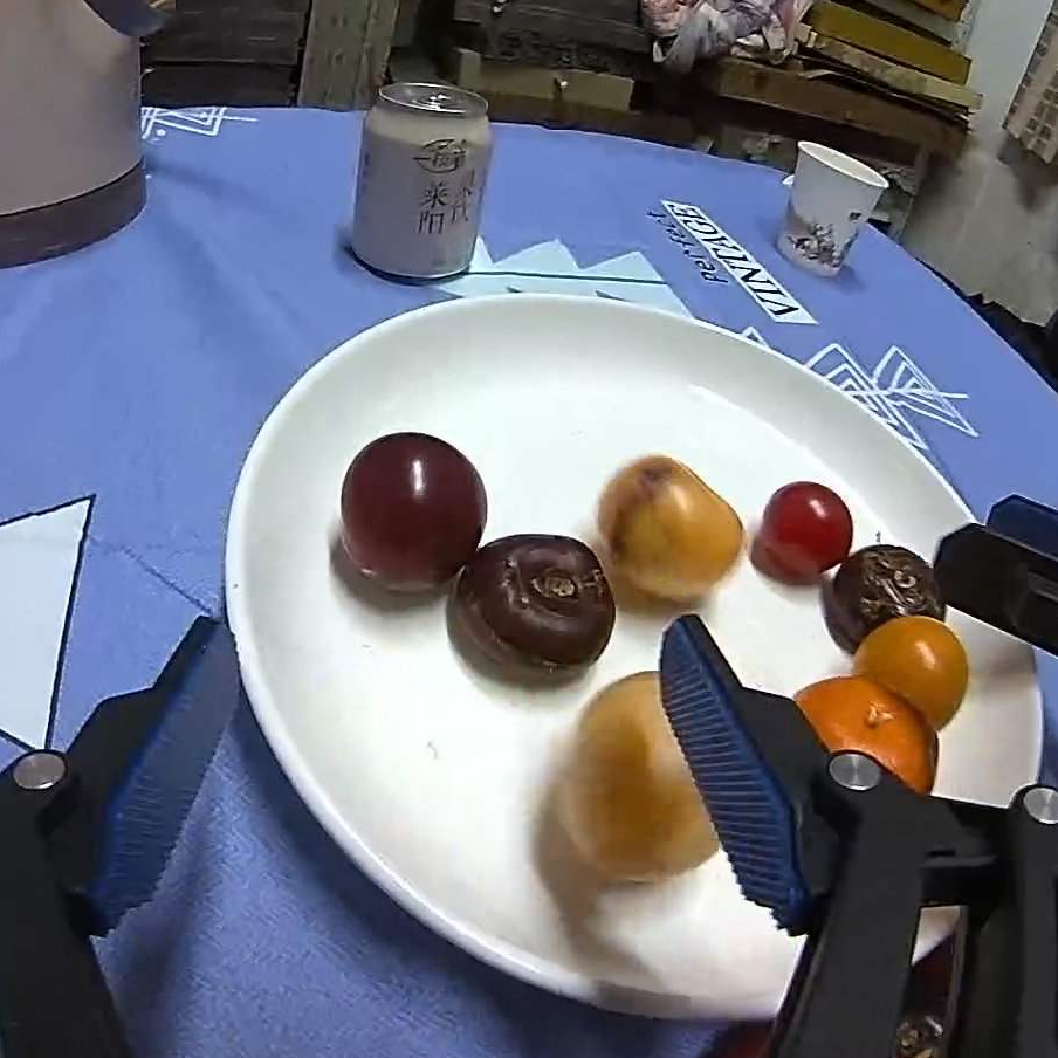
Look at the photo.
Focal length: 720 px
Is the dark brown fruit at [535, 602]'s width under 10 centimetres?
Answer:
Yes.
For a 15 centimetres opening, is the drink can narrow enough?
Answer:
Yes.
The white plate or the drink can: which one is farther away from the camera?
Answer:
The drink can.
